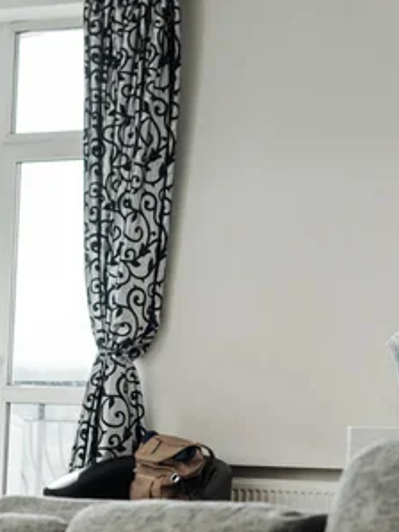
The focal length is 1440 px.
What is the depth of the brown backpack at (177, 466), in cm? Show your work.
Endpoints: (134, 456), (213, 456)
Physical size: about 26.3 cm
Apparent size = 213 - 134 = 79 px
Distance = focal length * physical size / apparent size = 1440 * 26.3 / 79 = 479.4 cm
